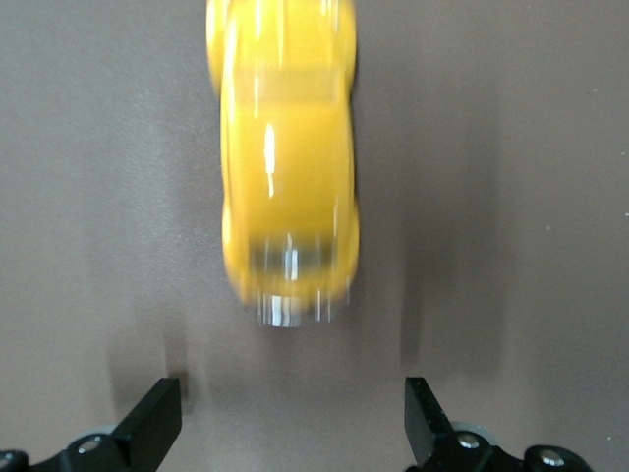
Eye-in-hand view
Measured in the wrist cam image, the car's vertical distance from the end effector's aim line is 8.8 cm up.
